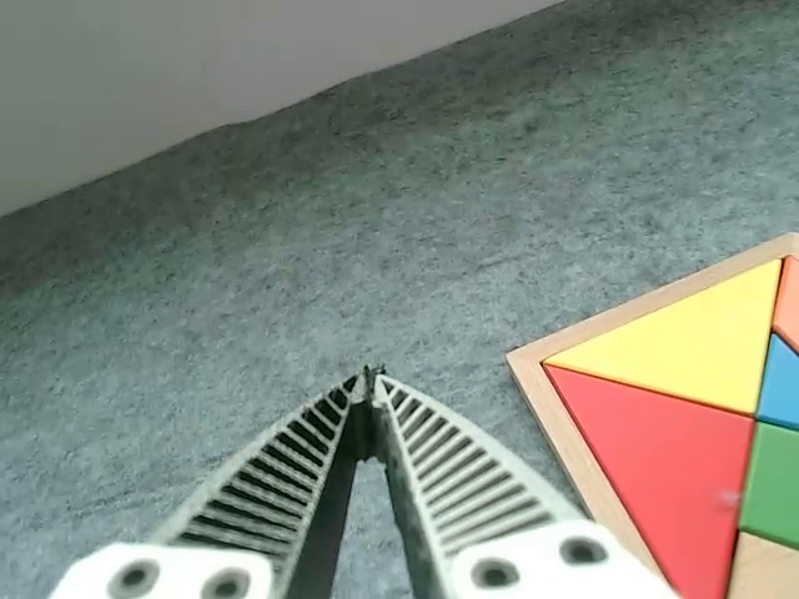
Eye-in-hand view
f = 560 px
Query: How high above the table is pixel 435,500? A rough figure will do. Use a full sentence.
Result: Pixel 435,500 is 108 mm above the table.
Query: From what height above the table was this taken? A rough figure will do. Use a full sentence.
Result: The lens's height over the table is 192 mm.
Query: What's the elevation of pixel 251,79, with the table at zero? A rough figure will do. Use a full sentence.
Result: Pixel 251,79 is 28 mm above the table.
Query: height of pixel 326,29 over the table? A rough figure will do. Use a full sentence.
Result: Measured up from the table, pixel 326,29 is at 41 mm.
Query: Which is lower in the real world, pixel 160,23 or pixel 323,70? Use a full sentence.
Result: Of pixel 160,23 and pixel 323,70, pixel 323,70 is lower.
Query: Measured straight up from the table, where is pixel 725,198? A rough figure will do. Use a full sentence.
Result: Measured up from the table, pixel 725,198 is at 0 mm.
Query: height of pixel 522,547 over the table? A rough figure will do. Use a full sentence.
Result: Relative to the table, the height of pixel 522,547 is 113 mm.
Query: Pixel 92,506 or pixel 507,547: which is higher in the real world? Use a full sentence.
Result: The one that's higher is pixel 507,547.
